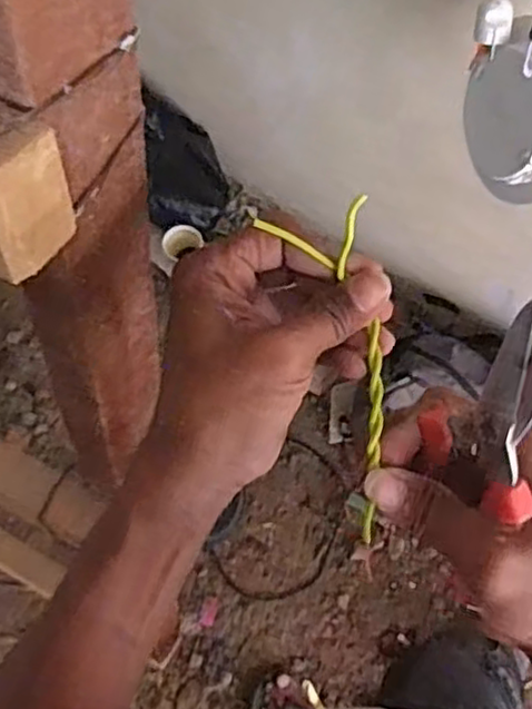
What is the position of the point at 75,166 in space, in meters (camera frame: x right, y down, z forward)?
(-0.071, -0.072, 0.299)

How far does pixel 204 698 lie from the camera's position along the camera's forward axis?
1.304 metres

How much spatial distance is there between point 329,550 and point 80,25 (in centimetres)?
121.7

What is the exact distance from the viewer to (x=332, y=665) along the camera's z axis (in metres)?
1.316

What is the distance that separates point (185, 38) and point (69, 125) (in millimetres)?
1071

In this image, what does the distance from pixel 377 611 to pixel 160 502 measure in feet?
3.671

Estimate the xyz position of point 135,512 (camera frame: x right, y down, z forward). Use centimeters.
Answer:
(-5.1, 6.3, 31.3)

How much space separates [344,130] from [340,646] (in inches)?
33.90

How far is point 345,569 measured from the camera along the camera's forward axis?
1358 millimetres

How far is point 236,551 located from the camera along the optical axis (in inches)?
54.09

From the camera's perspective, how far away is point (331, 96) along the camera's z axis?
1102mm

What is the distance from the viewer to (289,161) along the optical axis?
1.312m

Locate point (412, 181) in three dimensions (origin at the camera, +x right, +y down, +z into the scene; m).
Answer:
(0.217, -0.253, 1.096)

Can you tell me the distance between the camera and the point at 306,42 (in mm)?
1058

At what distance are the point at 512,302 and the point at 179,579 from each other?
94.6 cm

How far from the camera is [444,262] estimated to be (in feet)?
3.949

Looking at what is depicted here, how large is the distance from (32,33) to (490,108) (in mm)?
600

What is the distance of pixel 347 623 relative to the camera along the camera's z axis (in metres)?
1.336
